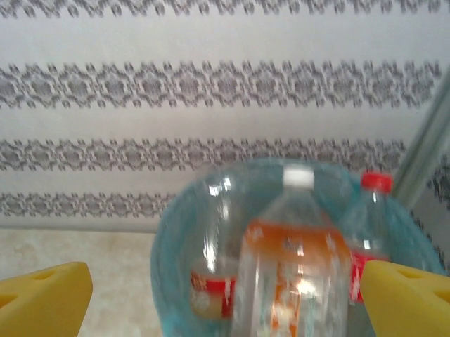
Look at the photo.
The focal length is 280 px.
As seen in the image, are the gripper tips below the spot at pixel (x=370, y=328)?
no
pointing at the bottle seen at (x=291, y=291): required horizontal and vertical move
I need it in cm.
5.5 cm right; 11.9 cm down
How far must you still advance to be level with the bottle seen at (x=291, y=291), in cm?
~9.5 cm
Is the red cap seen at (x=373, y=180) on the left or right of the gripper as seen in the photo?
right
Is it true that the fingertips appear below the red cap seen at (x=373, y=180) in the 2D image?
yes
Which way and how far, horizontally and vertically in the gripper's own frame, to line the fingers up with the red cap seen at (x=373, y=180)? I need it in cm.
15.7 cm right; 6.4 cm down
